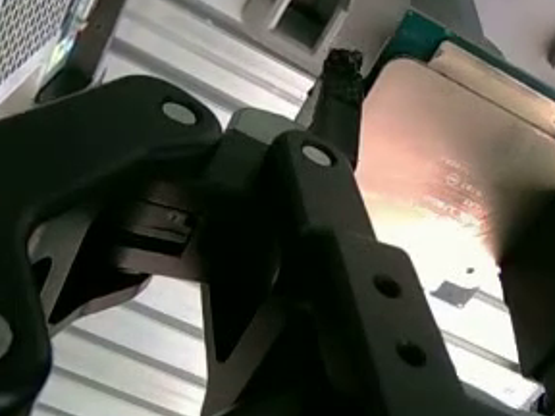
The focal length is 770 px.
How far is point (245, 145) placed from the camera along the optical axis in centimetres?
11.6

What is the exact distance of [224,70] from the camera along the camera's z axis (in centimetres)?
41.6

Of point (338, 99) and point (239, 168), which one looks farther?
point (338, 99)

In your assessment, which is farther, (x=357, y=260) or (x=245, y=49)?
(x=245, y=49)

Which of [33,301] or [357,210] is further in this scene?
[357,210]

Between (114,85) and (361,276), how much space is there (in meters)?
0.047

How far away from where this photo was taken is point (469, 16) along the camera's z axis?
268mm

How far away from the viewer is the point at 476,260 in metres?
0.155

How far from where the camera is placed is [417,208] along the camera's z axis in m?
0.149

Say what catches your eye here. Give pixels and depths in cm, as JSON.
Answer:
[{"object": "cpu", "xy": [475, 176], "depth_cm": 14.6}]

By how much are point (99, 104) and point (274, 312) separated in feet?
0.117

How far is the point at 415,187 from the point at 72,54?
292 millimetres

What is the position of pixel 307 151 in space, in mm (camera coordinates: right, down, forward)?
(5, -8, 113)

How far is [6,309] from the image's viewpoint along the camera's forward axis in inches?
2.82

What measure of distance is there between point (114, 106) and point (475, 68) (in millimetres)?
63

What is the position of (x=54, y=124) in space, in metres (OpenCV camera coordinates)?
(-0.026, -0.010, 0.097)

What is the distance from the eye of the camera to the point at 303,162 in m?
0.107

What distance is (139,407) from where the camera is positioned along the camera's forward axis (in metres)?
0.557
